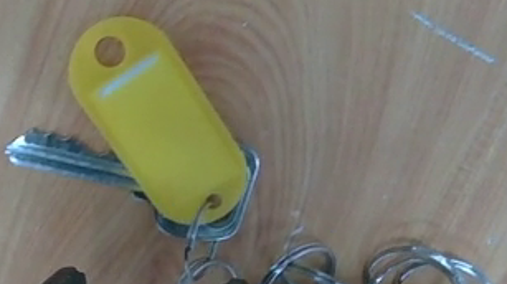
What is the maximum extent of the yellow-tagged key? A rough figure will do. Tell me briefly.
Best guess, 5cm.
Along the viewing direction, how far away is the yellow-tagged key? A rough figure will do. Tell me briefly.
Maybe 14cm.
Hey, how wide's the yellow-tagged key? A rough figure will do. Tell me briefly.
Around 2cm, I'd say.
